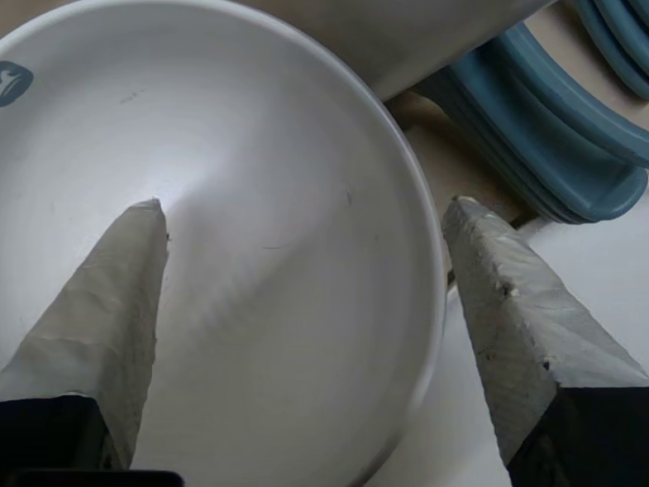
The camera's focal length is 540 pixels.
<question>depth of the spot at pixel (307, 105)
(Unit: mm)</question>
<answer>About 119 millimetres</answer>
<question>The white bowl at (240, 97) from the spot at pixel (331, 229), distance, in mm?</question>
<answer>About 38 millimetres</answer>
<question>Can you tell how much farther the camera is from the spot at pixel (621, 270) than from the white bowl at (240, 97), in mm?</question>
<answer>About 73 millimetres</answer>
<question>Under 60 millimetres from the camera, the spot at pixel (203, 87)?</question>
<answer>No</answer>
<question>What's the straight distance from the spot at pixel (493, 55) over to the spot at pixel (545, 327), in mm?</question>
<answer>About 66 millimetres</answer>
